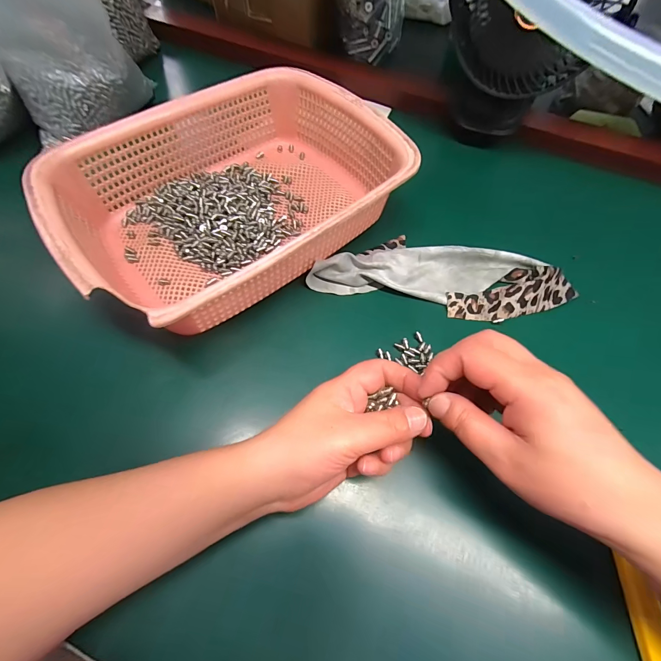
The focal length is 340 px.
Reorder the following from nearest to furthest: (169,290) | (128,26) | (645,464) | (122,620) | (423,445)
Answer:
(645,464), (122,620), (423,445), (169,290), (128,26)

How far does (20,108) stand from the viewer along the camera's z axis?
35.9cm

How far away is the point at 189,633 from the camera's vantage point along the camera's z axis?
0.20m

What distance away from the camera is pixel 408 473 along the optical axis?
25.6 cm

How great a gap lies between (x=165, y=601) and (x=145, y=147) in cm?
37.0

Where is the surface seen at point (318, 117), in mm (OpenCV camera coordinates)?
(-13, -231, 368)

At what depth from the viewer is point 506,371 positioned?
0.603 ft

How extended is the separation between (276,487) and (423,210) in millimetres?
469

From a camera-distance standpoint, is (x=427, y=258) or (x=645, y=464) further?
(x=427, y=258)

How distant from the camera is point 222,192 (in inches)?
13.84

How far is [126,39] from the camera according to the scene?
0.43 m

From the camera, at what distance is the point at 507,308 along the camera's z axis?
0.32 meters

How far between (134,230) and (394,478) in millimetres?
333

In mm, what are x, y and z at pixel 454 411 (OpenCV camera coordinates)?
(74, 49, 204)

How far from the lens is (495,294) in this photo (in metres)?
0.33

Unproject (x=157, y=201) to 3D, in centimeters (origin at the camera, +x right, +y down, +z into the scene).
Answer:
(-17.7, -13.1, 34.7)

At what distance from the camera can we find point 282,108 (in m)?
0.39

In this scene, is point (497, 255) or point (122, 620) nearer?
point (122, 620)

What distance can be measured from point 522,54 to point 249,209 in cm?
34.8

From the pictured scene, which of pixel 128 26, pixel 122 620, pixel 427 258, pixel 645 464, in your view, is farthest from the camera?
pixel 128 26

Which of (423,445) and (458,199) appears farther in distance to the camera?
(458,199)

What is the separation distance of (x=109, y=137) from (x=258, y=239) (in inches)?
6.12

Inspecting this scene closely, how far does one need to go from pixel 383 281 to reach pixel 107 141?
28.0 cm
